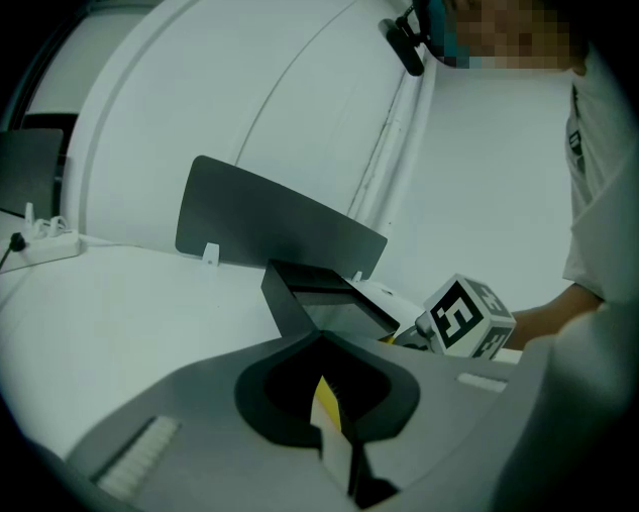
Depth comparison between the surface at (433, 348) and the surface at (247, 253): which is farther?
the surface at (247, 253)
Which of the two, the surface at (341, 227) or the surface at (259, 308), is further from the camera?
the surface at (341, 227)
Does the gap between the lens and the surface at (379, 206) exceed 36 centimeters? (Y/N)
Y
Is the surface at (333, 148) farther from the camera than the surface at (423, 292)? (Y/N)
N
Could you work out the distance between the surface at (259, 308) and the surface at (247, 253)?
18.0 centimeters
Between the surface at (379, 206) and the surface at (433, 348), what's the distance?
77.9 centimeters
